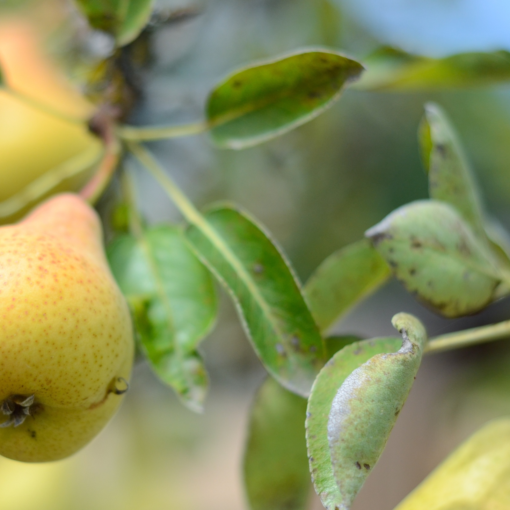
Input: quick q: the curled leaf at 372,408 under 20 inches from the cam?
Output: Yep.
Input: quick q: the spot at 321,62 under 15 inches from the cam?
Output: Yep.
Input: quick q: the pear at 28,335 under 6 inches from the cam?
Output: Nope.
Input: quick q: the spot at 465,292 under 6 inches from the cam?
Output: Nope.
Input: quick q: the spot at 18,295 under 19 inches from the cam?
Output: Yep.
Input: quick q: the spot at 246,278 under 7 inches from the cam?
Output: Nope.
